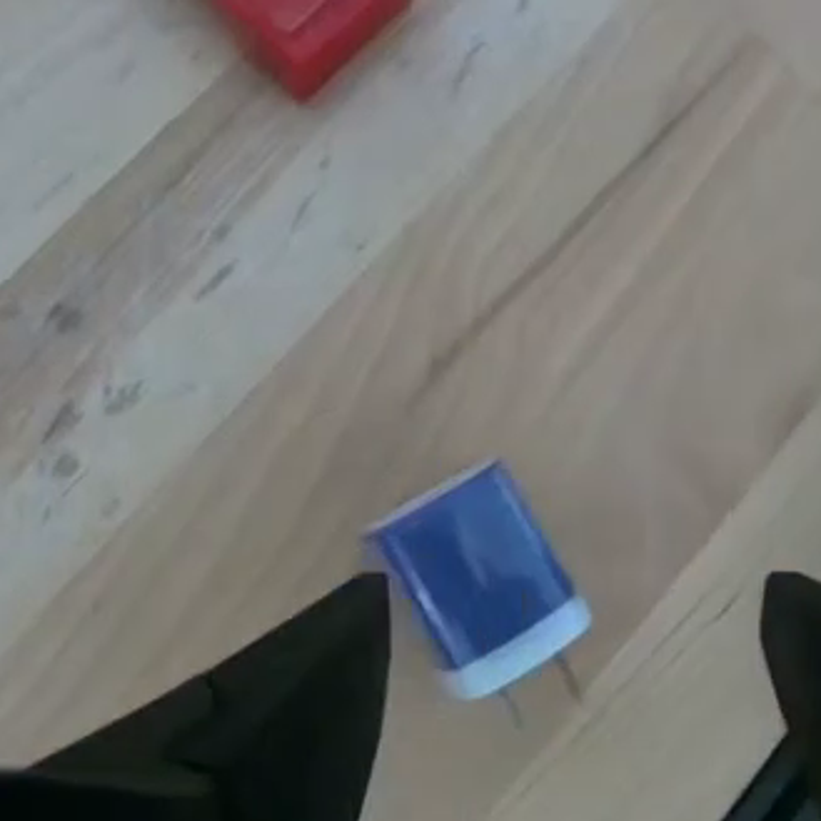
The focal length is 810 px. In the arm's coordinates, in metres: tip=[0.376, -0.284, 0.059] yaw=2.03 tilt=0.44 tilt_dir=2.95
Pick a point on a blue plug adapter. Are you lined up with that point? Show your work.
Blue plug adapter: at (477, 580)
Going straight down, the gripper lands at: (512, 571)
Gap right in the image ≈ -0.006 m
Gap up in the image ≈ 0.000 m
Image right, in the arm's axes = (cos(yaw), sin(yaw)) = (cos(2.03), sin(2.03)) = (-0.443, 0.896)
Image up, in the arm's axes = (-sin(yaw), cos(yaw)) = (-0.896, -0.443)
Move = gap right × image right + gap up × image up = -0.006 × (-0.443, 0.896) + 0.000 × (-0.896, -0.443) = (0.003, -0.005) m
Goal = tip + move = (0.376, -0.284) + (0.003, -0.005) = (0.379, -0.289) m
Length of the move = √(0.003² + (-0.005)²) = 0.006 m
Lined up (within 0.02 m)? 0.006 < 0.02, so yes
